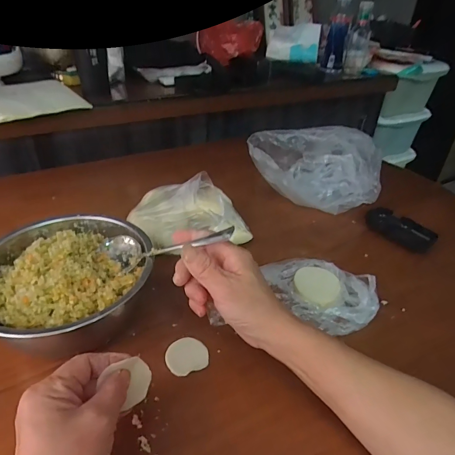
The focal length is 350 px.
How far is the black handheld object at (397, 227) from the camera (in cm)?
58.8
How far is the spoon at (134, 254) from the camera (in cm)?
38.0
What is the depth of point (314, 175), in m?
0.579
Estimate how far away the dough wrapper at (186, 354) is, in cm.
37.9
